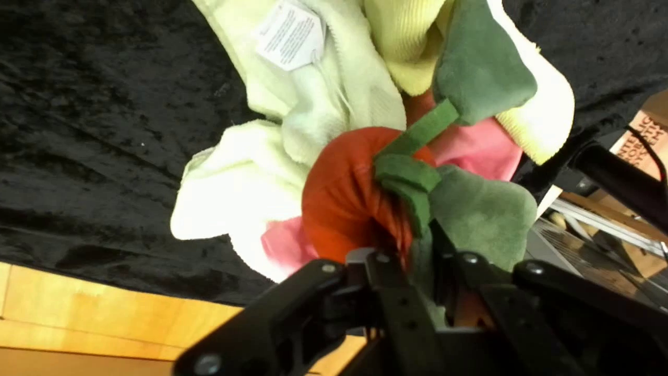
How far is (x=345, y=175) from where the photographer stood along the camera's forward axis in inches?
6.03

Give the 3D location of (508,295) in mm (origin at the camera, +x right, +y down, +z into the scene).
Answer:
(45, 27, 100)

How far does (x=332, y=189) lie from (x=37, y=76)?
0.796 ft

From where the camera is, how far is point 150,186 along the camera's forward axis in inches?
12.40

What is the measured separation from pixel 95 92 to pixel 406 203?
24.7 cm

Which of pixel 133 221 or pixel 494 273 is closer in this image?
pixel 494 273

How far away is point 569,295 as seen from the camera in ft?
0.353

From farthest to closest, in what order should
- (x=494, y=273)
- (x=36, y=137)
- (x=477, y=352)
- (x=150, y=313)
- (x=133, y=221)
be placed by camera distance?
(x=150, y=313) → (x=133, y=221) → (x=36, y=137) → (x=494, y=273) → (x=477, y=352)

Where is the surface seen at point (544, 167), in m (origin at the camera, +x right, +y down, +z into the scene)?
(0.194, -0.021, 0.358)

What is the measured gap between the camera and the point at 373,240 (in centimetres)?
15.0

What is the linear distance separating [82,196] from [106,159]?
0.042 meters

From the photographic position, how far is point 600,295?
0.107 m

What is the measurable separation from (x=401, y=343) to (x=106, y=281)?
360mm

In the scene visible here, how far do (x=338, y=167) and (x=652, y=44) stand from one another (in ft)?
1.092

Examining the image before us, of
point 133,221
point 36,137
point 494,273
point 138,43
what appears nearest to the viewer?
point 494,273

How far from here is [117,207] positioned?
1.053 ft

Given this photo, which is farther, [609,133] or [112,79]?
[609,133]

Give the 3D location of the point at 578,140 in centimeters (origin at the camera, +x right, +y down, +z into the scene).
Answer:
(21.4, -4.4, 33.8)

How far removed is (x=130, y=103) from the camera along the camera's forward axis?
281 mm

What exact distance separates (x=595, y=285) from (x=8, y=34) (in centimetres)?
34.3

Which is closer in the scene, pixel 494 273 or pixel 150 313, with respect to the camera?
pixel 494 273

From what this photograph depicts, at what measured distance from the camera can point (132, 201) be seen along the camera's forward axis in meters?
0.320

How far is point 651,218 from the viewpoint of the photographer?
274mm
